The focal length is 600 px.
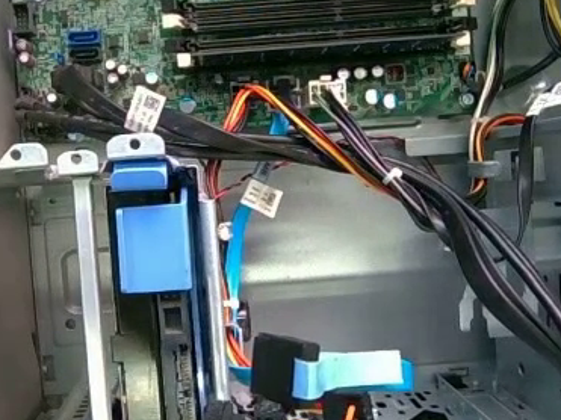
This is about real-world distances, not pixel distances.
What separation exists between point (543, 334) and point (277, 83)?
0.523ft

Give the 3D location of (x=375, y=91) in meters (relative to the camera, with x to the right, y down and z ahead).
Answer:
(0.050, -0.063, 0.322)

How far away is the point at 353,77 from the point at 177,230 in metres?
0.179

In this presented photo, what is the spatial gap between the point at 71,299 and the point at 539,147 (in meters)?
0.251

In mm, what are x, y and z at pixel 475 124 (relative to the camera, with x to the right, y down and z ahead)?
(101, -45, 324)

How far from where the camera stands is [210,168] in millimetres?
271

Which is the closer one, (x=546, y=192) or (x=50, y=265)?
(x=546, y=192)

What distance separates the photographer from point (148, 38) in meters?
0.312

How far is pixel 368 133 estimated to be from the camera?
0.340 meters

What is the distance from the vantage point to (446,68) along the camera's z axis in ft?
1.099

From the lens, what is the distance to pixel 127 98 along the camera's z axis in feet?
1.019

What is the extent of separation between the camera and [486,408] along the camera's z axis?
0.321m

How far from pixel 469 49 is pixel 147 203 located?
225mm

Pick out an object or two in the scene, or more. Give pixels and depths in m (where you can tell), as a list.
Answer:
- disk (167, 390): 0.188 m
- loose blue data cable plug (288, 369)

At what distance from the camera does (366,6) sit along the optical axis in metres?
0.320

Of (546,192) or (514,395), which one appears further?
(514,395)

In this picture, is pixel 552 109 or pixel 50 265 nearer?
pixel 552 109

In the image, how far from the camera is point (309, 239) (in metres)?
0.349
